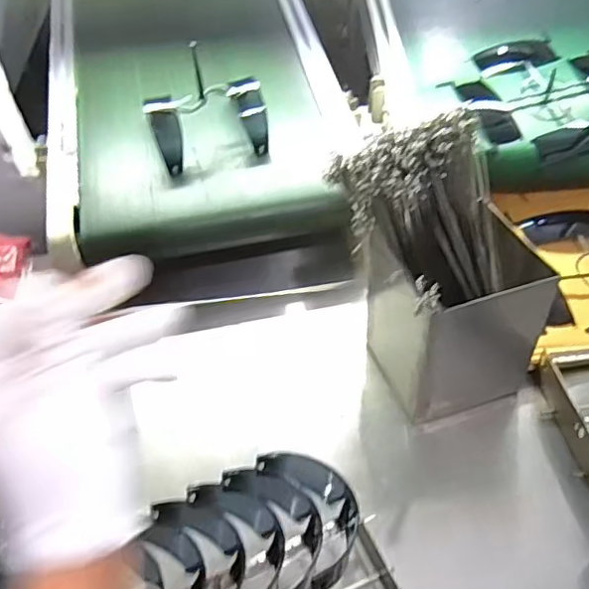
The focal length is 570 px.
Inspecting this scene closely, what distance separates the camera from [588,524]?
647 mm

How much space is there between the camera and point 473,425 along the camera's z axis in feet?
2.497

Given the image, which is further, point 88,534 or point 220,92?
point 220,92

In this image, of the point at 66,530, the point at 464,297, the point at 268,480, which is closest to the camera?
the point at 66,530

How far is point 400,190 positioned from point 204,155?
446 millimetres

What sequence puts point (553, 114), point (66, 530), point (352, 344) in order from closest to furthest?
point (66, 530)
point (352, 344)
point (553, 114)

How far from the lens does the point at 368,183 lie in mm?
545

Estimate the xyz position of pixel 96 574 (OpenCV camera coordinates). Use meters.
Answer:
(-0.092, 0.131, 0.267)

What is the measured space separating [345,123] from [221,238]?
0.985 feet

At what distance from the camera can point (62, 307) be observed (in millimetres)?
262

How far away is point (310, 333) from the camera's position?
82.3 cm

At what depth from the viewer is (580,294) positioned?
0.821 m

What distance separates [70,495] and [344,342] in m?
0.592

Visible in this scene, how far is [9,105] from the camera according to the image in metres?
1.029

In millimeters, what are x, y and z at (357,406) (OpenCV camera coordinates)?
(91, 164, 832)

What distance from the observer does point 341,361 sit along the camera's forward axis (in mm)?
836

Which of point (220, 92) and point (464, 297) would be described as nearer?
point (464, 297)

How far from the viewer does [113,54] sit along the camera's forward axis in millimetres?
1052

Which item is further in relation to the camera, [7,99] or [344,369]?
[7,99]

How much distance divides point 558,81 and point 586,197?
20.8cm

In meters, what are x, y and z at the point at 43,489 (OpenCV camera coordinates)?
(-0.115, 0.089, 0.262)

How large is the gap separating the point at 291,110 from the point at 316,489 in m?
0.655

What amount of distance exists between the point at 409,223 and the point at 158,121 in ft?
1.585
